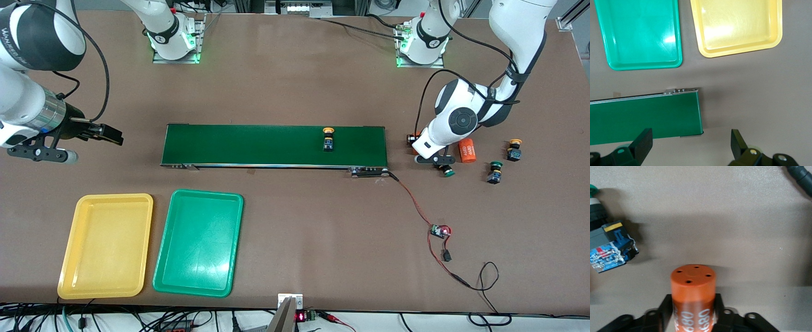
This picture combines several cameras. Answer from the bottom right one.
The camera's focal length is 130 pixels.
Find out if the spot at [698, 301] is farther than 5.3 centimetres from the camera
Write 1 for yes and 0 for no.
1

Are the camera and the orange cylinder seen at [693, 287] more than 6 centimetres apart? Write 1 for yes and 0 for no.
1

Camera-to-spot at [677, 272] range?
14.1 centimetres

Which has the larger depth value, the spot at [649, 296] or the spot at [608, 187]?
the spot at [649, 296]

How far off is the spot at [642, 279] from whoever took this picture?
16.6 centimetres

Estimate the real-world distance between the spot at [649, 296] and the spot at [698, 301].
8.5 centimetres

How far back from the lens is the spot at [662, 325]?
12.2 centimetres

At what distance from the camera does the spot at [683, 189] appear?
12.8 centimetres

